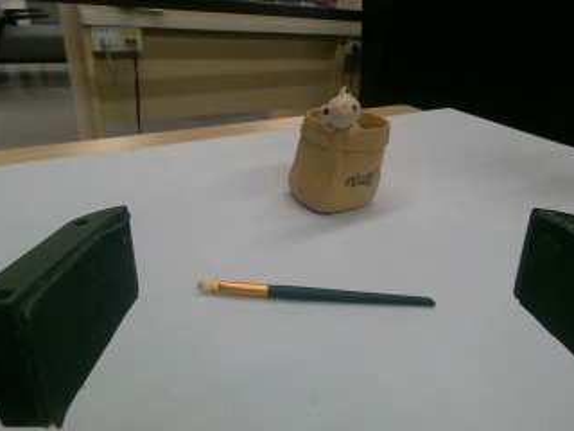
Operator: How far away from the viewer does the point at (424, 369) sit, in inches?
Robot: 8.2 inches.
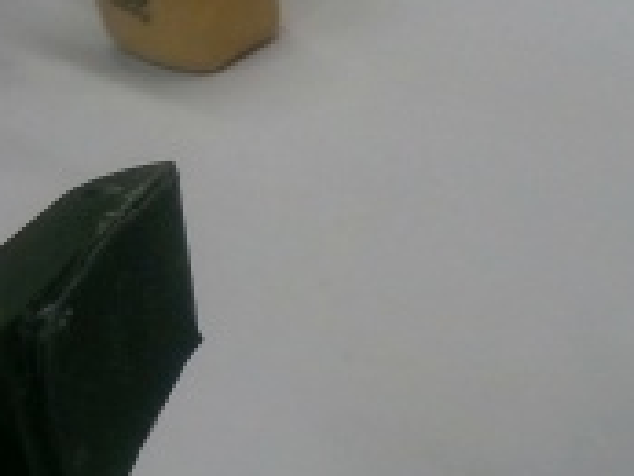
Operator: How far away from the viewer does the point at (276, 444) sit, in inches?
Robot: 8.2 inches.
